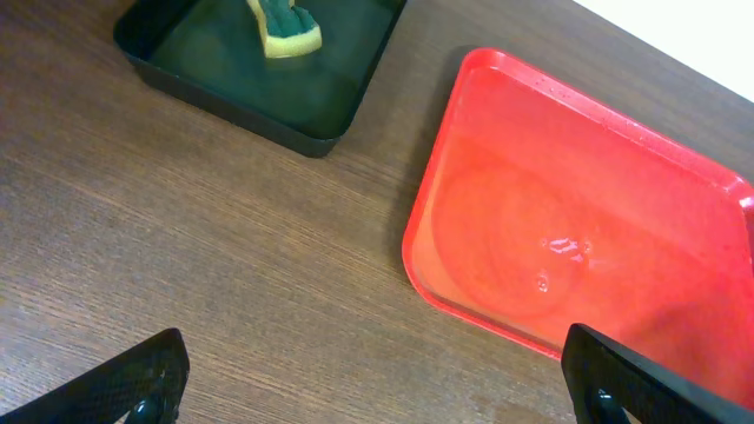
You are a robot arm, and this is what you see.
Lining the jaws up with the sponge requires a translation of 7.9 cm to the left and 7.0 cm up.
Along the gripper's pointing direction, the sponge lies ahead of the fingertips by 30.6 cm.
